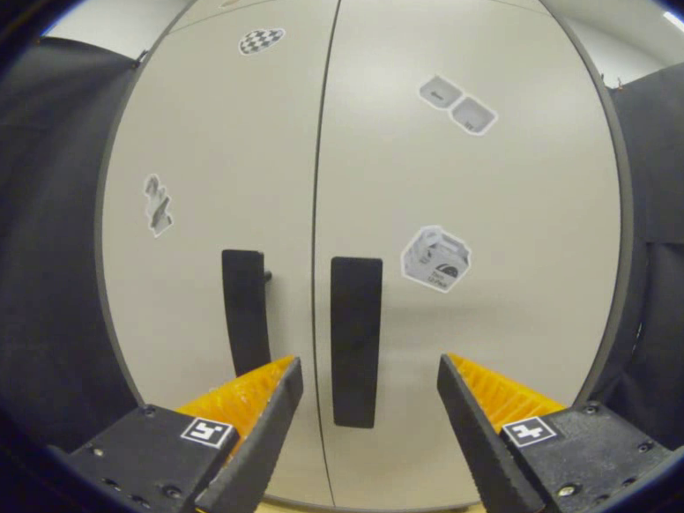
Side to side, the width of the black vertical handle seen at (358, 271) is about 1.2 in.
